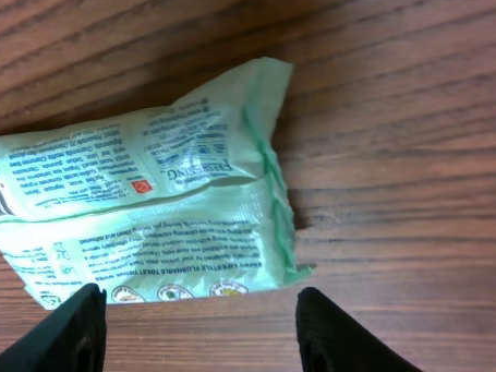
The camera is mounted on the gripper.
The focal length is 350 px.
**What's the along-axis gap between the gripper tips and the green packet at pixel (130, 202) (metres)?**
0.020

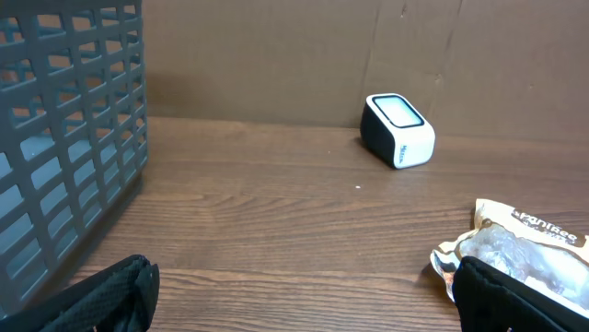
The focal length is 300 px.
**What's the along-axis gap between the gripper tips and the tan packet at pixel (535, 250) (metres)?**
0.171

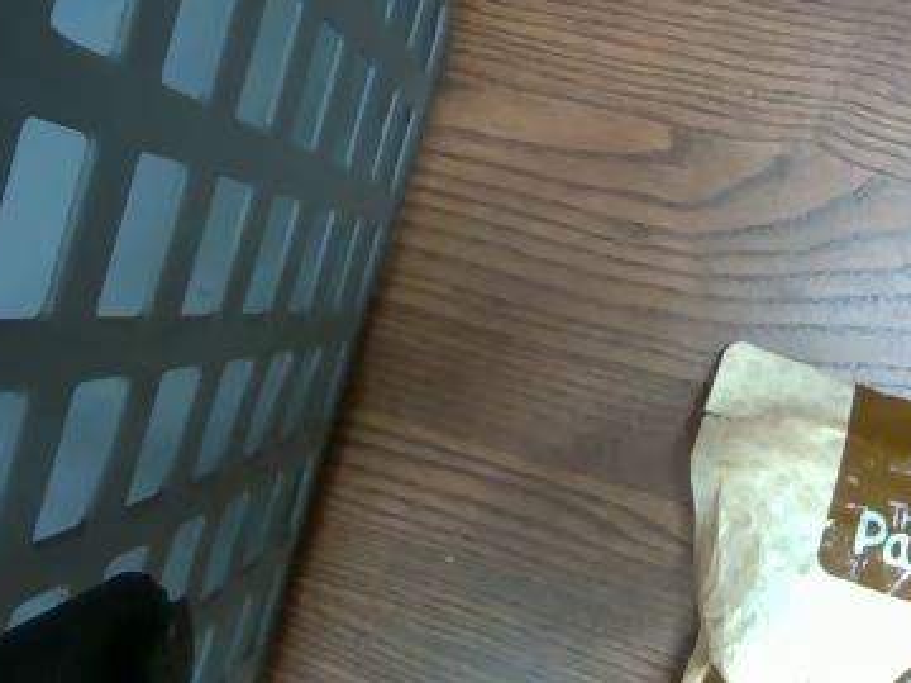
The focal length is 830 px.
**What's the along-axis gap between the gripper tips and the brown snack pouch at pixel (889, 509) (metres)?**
0.127

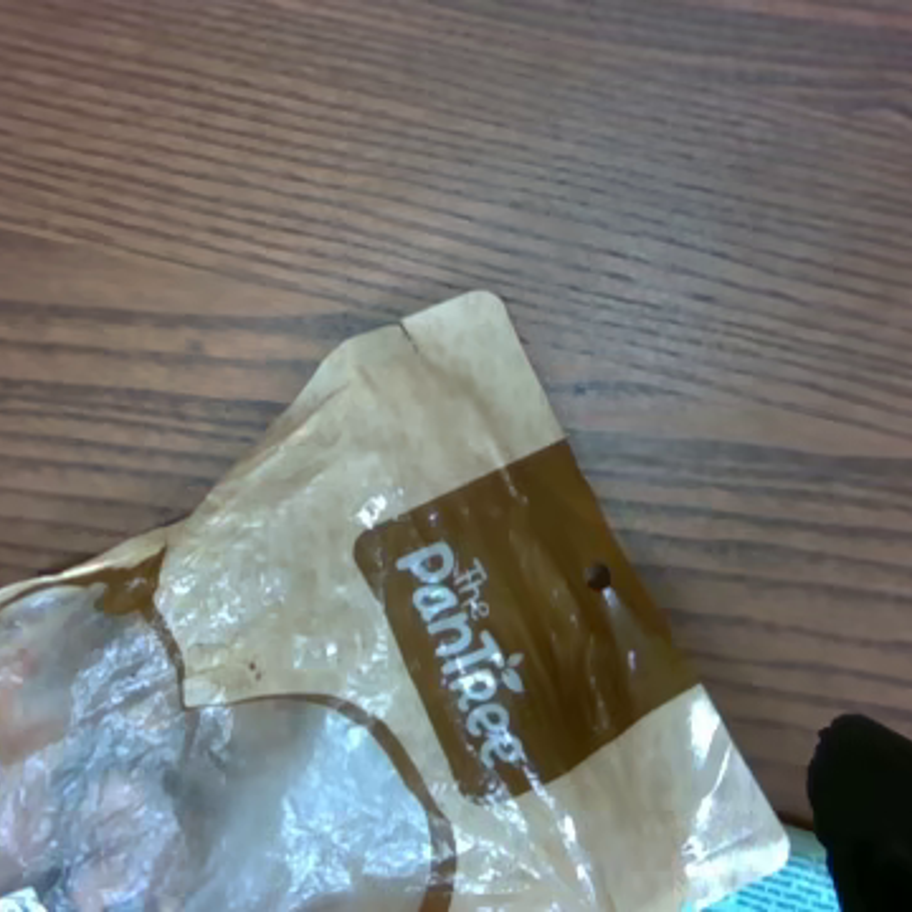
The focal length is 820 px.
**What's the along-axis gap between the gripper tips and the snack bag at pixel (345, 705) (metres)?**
0.081

